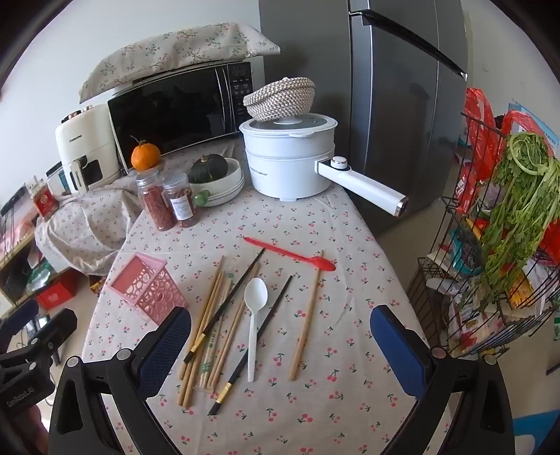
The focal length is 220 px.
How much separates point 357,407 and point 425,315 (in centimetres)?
32.7

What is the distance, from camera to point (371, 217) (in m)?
0.735

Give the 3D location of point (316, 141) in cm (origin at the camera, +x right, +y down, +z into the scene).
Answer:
(7.4, -21.9, 41.2)

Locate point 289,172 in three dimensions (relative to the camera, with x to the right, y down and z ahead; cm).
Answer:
(1.8, -16.1, 45.3)

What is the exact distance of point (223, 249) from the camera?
41.7 cm

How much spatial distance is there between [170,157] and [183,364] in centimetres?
60.7

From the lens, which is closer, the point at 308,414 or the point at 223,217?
the point at 308,414

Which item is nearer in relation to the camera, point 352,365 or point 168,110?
point 352,365

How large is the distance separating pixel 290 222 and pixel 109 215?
595 mm

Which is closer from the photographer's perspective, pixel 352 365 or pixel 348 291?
pixel 352 365

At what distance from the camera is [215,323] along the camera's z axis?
0.978ft

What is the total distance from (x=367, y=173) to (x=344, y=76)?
0.296 metres

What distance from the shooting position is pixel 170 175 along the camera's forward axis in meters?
0.420

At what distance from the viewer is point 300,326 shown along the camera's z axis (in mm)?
293

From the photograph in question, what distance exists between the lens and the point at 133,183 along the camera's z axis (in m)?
0.559

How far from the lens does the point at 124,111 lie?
0.393m

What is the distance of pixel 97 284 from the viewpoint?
0.577 meters

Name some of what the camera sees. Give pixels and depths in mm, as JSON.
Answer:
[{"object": "white spoon", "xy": [254, 315], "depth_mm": 296}, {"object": "lone wooden chopstick", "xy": [308, 319], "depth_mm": 295}]
